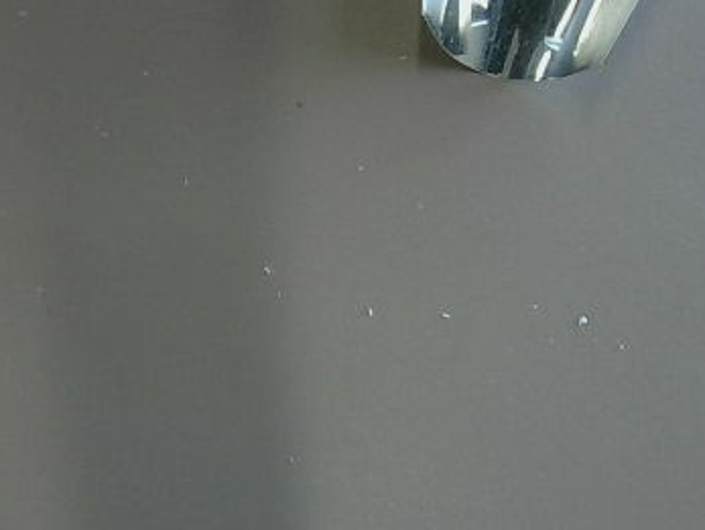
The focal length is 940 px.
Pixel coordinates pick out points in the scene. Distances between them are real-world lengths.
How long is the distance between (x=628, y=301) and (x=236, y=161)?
15.8 cm

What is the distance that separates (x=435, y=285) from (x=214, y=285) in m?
0.085

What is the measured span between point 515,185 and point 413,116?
4.6cm

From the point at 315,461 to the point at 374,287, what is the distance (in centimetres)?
7.2

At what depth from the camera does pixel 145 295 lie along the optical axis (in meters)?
0.364

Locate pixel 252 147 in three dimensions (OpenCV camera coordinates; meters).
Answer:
(-0.038, -0.045, 0.355)

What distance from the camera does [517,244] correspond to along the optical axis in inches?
14.04

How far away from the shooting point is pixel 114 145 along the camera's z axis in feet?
1.171

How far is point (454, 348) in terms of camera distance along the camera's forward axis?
1.189 ft

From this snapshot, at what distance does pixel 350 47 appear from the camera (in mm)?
349

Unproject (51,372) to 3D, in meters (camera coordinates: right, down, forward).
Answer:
(-0.117, 0.042, 0.369)

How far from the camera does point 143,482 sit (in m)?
0.374

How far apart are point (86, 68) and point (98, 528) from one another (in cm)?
18.1

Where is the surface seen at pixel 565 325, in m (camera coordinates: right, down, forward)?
(0.081, 0.023, 0.360)

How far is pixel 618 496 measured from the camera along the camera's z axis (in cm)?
36.8

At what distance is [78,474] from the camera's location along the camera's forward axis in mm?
374

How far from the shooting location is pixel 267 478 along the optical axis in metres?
0.372

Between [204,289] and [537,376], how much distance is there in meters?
0.132
